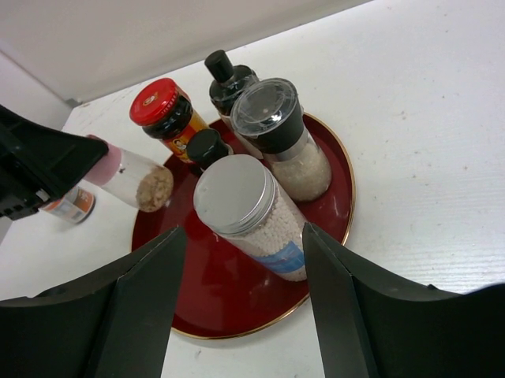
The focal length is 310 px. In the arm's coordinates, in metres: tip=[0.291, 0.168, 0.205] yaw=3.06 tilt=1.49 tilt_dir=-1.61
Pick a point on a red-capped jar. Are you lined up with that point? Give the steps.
Red-capped jar: pixel (162, 109)
Spot straight below the gripper: (340, 313)
Error right in the image: about -0.123 m
Error up in the image: about 0.195 m
Image right, in the arm's axes = (cos(yaw), sin(yaw)) = (cos(3.06), sin(3.06)) = (-0.997, 0.082)
Image up, in the arm's axes = (-sin(yaw), cos(yaw)) = (-0.082, -0.997)
Move = error right * image right + error up * image up = -0.123 * (-0.997, 0.082) + 0.195 * (-0.082, -0.997) = (0.107, -0.205) m
Goal = tip + move = (0.291, 0.168) + (0.107, -0.205) = (0.398, -0.037) m
Length of the move = sqrt(0.107^2 + (-0.205)^2) = 0.231 m
Lined up (within 0.02 m)? 0.231 >= 0.02, so no
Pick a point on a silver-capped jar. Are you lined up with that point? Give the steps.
Silver-capped jar: pixel (267, 114)
Spot straight below the gripper: (340, 313)
Error right in the image: about -0.004 m
Error up in the image: about 0.129 m
Image right, in the arm's axes = (cos(yaw), sin(yaw)) = (cos(3.06), sin(3.06)) = (-0.997, 0.082)
Image up, in the arm's axes = (-sin(yaw), cos(yaw)) = (-0.082, -0.997)
Move = error right * image right + error up * image up = -0.004 * (-0.997, 0.082) + 0.129 * (-0.082, -0.997) = (-0.007, -0.129) m
Goal = tip + move = (0.291, 0.168) + (-0.007, -0.129) = (0.284, 0.039) m
Length of the move = sqrt((-0.007)^2 + (-0.129)^2) = 0.129 m
Lined up (within 0.02 m)? 0.129 >= 0.02, so no
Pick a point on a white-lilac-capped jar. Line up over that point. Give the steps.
White-lilac-capped jar: pixel (241, 202)
Spot straight below the gripper: (340, 313)
Error right in the image: about -0.020 m
Error up in the image: about 0.040 m
Image right, in the arm's axes = (cos(yaw), sin(yaw)) = (cos(3.06), sin(3.06)) = (-0.997, 0.082)
Image up, in the arm's axes = (-sin(yaw), cos(yaw)) = (-0.082, -0.997)
Move = error right * image right + error up * image up = -0.020 * (-0.997, 0.082) + 0.040 * (-0.082, -0.997) = (0.017, -0.042) m
Goal = tip + move = (0.291, 0.168) + (0.017, -0.042) = (0.308, 0.126) m
Length of the move = sqrt(0.017^2 + (-0.042)^2) = 0.045 m
Lined up already (within 0.02 m)? 0.045 >= 0.02, so no
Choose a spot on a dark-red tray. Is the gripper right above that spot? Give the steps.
Dark-red tray: pixel (230, 297)
Spot straight below the gripper: (340, 313)
Error right in the image: about -0.114 m
Error up in the image: about 0.030 m
Image right, in the arm's axes = (cos(yaw), sin(yaw)) = (cos(3.06), sin(3.06)) = (-0.997, 0.082)
Image up, in the arm's axes = (-sin(yaw), cos(yaw)) = (-0.082, -0.997)
Move = error right * image right + error up * image up = -0.114 * (-0.997, 0.082) + 0.030 * (-0.082, -0.997) = (0.111, -0.039) m
Goal = tip + move = (0.291, 0.168) + (0.111, -0.039) = (0.402, 0.129) m
Length of the move = sqrt(0.111^2 + (-0.039)^2) = 0.118 m
Lined up (within 0.02 m)? 0.118 >= 0.02, so no
